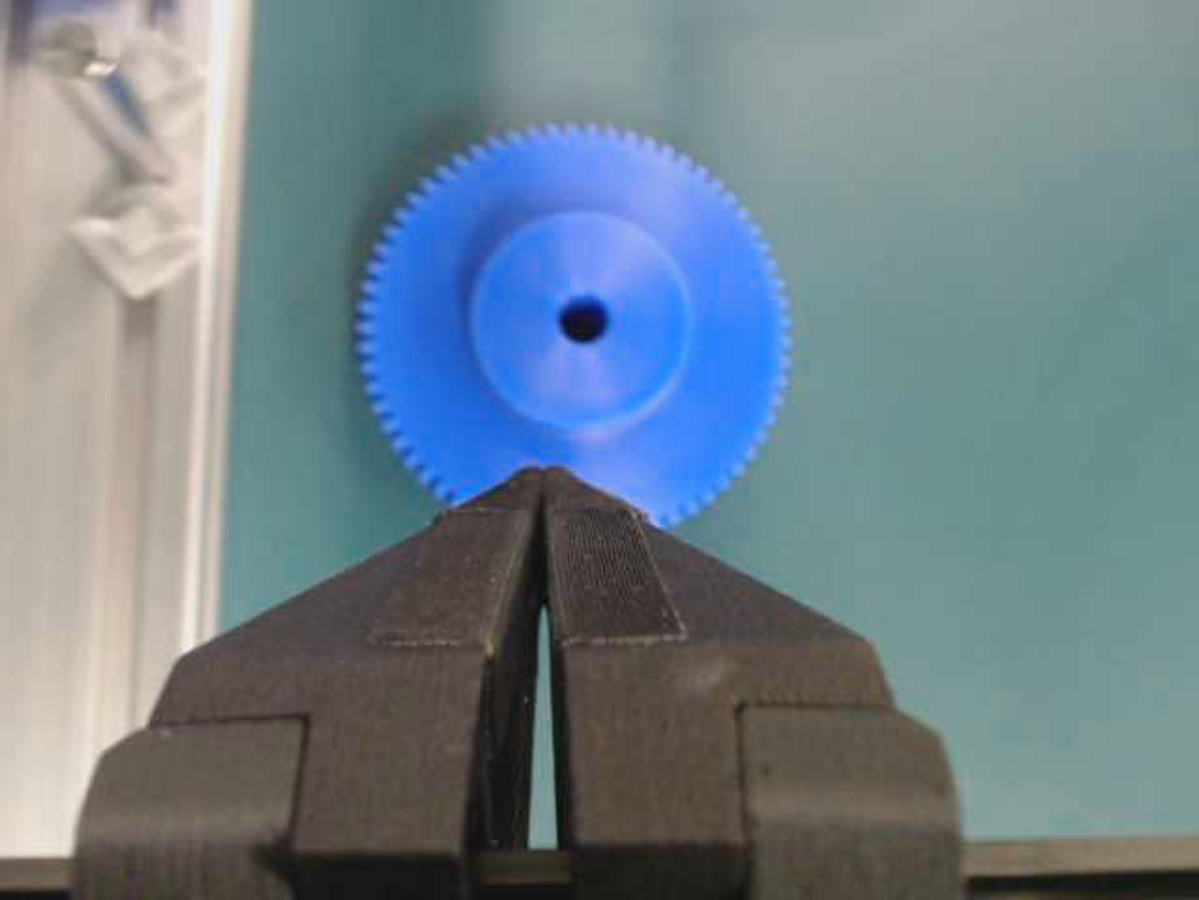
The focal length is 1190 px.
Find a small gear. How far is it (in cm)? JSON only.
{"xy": [576, 325], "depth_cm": 28.8}
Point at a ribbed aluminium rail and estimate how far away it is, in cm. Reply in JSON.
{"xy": [94, 565], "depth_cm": 25.9}
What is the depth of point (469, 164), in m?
0.293
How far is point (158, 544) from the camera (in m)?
0.261
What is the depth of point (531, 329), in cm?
27.8
